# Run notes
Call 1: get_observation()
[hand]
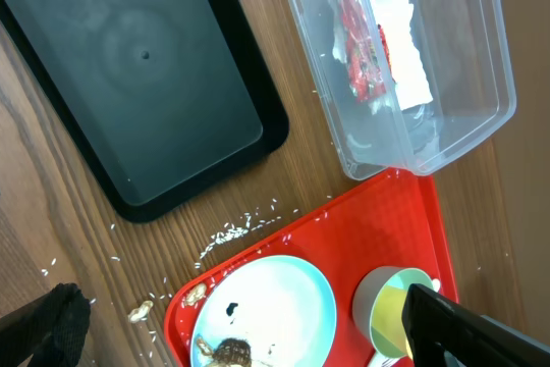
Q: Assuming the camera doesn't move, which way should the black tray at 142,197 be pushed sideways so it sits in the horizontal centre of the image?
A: Right
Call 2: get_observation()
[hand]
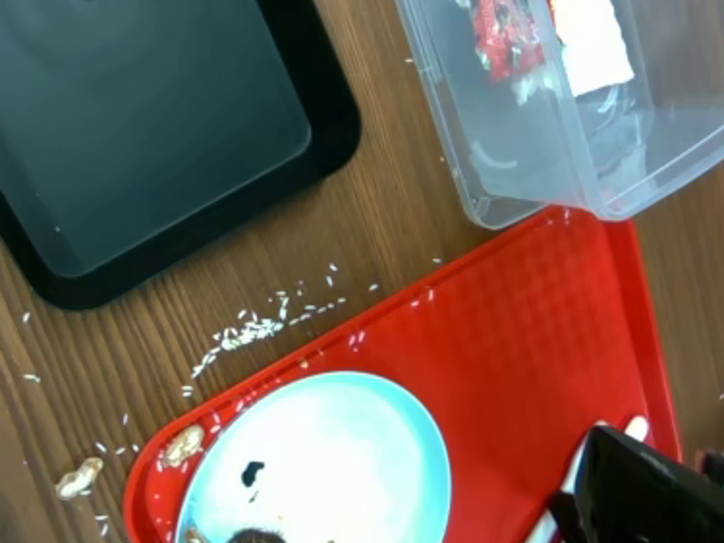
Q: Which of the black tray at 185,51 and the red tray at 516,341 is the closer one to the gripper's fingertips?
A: The black tray
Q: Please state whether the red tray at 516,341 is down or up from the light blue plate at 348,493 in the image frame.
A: Up
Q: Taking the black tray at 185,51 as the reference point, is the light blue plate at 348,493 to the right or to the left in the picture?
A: Right
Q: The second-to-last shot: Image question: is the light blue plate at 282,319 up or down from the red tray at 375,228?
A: Down
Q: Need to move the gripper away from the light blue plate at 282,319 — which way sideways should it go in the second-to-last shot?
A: Left
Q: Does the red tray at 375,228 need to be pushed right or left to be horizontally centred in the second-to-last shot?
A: Left
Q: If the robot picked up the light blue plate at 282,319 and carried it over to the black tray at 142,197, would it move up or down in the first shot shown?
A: Up
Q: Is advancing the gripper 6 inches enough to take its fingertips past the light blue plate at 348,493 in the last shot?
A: No
